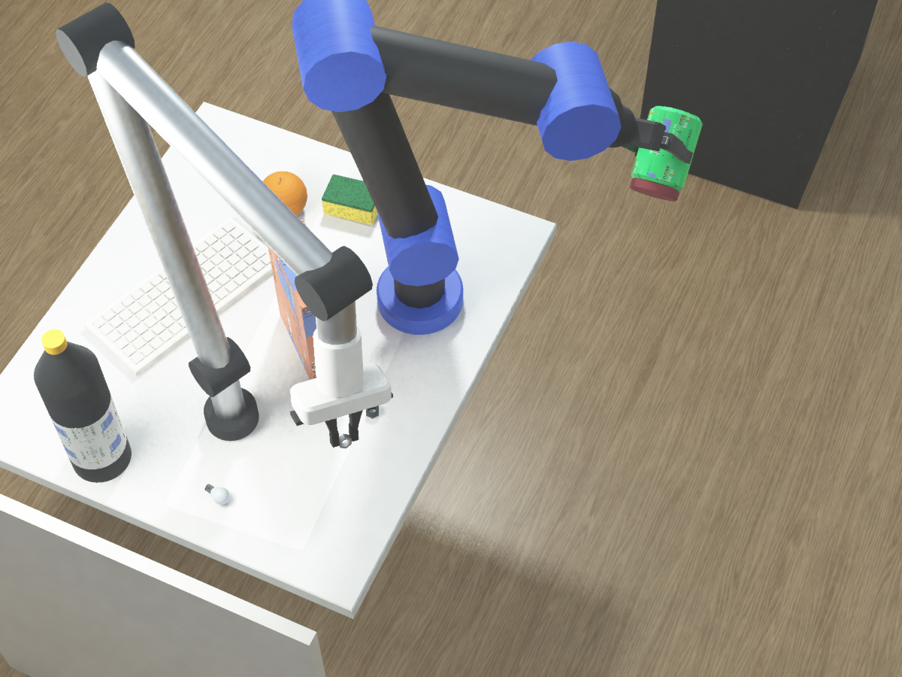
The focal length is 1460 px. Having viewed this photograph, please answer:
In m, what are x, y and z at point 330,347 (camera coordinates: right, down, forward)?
(-0.139, 0.011, 1.678)

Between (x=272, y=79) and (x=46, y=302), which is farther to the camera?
(x=272, y=79)

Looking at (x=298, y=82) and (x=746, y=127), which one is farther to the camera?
(x=298, y=82)

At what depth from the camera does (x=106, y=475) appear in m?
2.13

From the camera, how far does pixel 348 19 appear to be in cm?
180.4

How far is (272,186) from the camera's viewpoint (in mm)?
2360

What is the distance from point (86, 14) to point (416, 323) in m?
0.78

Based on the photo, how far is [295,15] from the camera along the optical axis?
1844 millimetres

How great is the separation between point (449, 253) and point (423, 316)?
0.509 ft

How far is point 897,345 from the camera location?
303.4cm

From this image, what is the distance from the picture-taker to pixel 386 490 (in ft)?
6.98

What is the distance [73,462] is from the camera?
2.11 metres

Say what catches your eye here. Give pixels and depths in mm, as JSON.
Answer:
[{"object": "bottle", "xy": [81, 408], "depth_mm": 1976}, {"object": "bulb", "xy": [218, 493], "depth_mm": 2099}]

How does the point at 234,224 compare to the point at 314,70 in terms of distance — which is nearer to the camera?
the point at 314,70

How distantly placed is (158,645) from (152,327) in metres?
0.49

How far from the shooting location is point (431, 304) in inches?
89.19

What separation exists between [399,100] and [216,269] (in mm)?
1214

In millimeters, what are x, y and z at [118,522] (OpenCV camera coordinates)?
(-642, 355, 2816)
